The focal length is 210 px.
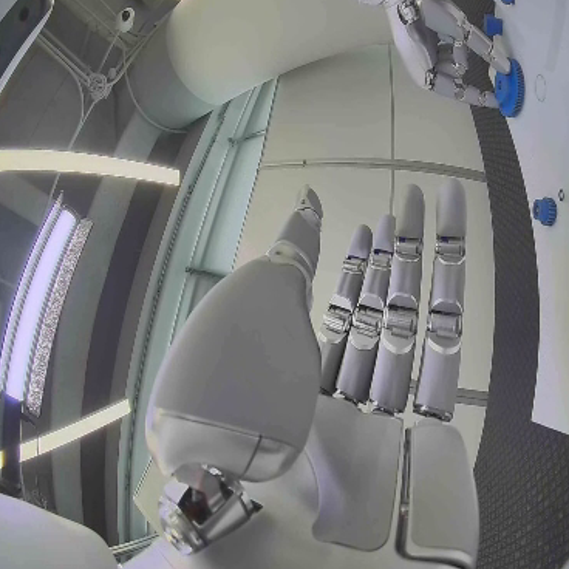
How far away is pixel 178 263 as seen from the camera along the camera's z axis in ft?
6.227

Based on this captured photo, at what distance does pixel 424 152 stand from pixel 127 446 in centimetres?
312.3

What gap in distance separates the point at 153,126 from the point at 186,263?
1.156m

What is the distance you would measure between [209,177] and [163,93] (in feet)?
2.768

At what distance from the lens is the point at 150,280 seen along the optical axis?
160.5cm

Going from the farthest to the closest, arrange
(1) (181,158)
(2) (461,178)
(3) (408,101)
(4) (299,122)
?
(1) (181,158) > (4) (299,122) > (3) (408,101) > (2) (461,178)

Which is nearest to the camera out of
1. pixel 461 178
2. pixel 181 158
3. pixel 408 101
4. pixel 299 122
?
pixel 461 178

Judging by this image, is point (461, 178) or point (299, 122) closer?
point (461, 178)

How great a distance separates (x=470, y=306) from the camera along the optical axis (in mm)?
690

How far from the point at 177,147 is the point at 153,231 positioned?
772mm

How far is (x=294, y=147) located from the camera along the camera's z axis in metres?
1.247

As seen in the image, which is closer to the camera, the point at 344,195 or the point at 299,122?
the point at 344,195

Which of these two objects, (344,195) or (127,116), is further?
(127,116)

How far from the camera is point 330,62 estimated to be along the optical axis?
124.7cm

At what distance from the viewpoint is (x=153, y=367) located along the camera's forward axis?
176.7 cm

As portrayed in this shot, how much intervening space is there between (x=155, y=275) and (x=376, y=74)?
214.3 cm

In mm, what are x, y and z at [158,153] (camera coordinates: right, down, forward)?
(-1260, -1025, 1702)

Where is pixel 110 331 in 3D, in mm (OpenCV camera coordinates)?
(-1597, 358, 1523)

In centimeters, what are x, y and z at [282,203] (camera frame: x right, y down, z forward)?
(-1.5, -38.9, 121.2)

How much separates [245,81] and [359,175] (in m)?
1.045

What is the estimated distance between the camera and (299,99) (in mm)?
1308

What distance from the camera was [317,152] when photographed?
1.159 meters

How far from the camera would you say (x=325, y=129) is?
1160 mm
